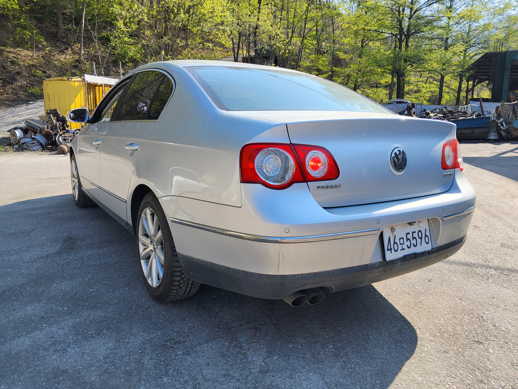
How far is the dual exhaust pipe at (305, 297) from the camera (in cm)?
169.7
